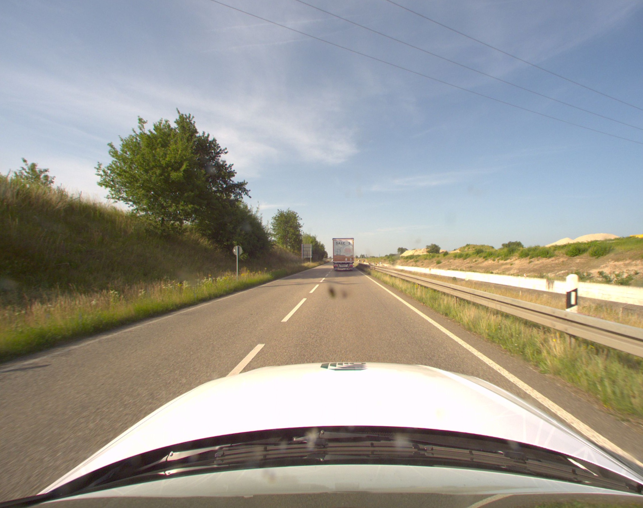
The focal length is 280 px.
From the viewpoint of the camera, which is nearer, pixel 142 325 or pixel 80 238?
pixel 142 325

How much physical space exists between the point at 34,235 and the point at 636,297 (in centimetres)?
4736

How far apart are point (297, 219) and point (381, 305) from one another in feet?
203

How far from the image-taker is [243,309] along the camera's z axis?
29.7ft

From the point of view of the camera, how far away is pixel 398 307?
8.34 m

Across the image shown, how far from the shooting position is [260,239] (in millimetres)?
33746

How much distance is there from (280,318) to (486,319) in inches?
193

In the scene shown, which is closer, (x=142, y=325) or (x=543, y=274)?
(x=142, y=325)

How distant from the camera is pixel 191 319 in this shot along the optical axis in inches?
308

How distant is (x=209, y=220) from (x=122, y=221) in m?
6.96

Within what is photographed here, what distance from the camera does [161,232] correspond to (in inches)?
774

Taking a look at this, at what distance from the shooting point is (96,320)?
22.2 feet

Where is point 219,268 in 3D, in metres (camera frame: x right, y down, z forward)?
(-8.01, 1.14, 22.44)

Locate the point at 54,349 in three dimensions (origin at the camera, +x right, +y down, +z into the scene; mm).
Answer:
(-4953, 1768, 5485)

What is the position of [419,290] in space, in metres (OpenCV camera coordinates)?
(3.74, 1.37, 10.27)

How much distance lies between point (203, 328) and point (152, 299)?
397cm

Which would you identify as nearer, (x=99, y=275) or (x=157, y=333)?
(x=157, y=333)

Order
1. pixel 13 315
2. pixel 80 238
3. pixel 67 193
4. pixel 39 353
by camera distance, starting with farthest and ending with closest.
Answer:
pixel 67 193, pixel 80 238, pixel 13 315, pixel 39 353

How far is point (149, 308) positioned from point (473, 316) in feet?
28.7

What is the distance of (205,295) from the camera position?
38.4 feet

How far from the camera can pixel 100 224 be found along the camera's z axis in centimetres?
1629

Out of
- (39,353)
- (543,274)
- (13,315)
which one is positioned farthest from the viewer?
(543,274)

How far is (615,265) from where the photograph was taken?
41.9 m
